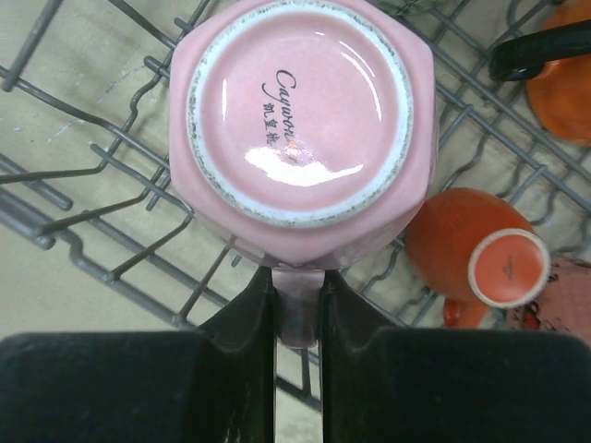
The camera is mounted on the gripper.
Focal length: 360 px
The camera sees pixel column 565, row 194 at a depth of 22.6 centimetres.
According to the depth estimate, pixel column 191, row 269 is 23.4 centimetres from the camera.
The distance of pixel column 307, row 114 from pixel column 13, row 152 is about 22.5 centimetres.
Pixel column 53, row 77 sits 20.9 centimetres from the camera.
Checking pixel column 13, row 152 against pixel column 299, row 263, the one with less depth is pixel column 299, row 263.
